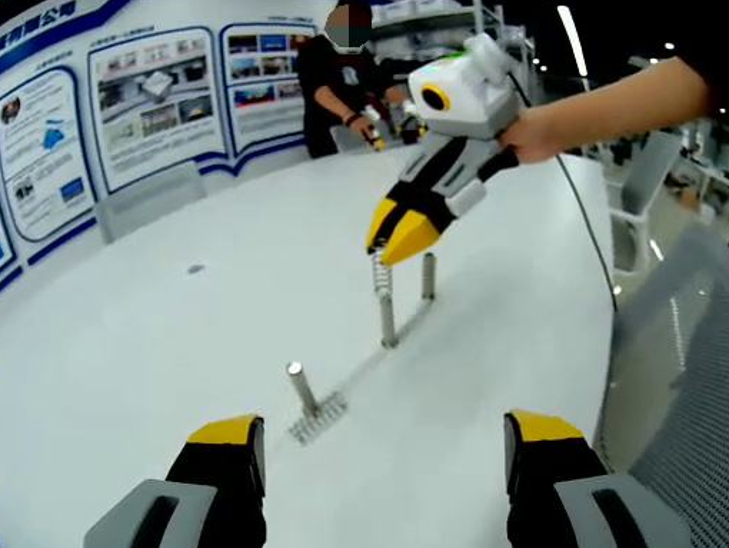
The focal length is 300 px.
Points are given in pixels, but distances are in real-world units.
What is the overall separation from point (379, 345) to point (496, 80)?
0.856 feet

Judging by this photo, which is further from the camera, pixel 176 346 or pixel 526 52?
pixel 526 52

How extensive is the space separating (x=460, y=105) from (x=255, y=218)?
59.5cm

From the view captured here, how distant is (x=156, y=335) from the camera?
1.106 ft

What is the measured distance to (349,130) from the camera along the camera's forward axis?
1.442 metres

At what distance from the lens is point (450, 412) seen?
0.221 metres

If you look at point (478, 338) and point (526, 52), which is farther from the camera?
point (526, 52)

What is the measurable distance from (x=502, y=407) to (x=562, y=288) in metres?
0.211

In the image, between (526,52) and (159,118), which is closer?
(159,118)

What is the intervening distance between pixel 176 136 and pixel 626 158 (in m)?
6.124

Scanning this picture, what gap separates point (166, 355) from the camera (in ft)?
0.997

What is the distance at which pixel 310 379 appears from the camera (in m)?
0.268

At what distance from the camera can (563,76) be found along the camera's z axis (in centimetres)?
326.7

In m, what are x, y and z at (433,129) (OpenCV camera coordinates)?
(0.061, -0.131, 0.247)

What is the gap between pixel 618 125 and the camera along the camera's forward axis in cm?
18.0

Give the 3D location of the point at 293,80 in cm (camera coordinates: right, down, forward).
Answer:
(-62.2, -164.4, 216.5)

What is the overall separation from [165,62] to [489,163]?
229.7 centimetres

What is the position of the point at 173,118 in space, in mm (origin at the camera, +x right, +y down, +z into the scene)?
(-1330, -1070, 1586)

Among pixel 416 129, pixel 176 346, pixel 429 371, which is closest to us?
pixel 429 371

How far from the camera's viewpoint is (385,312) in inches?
10.68

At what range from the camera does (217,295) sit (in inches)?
16.08

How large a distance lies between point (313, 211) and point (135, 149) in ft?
5.749

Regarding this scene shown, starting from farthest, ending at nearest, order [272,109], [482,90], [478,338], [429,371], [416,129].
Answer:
[272,109], [416,129], [478,338], [429,371], [482,90]
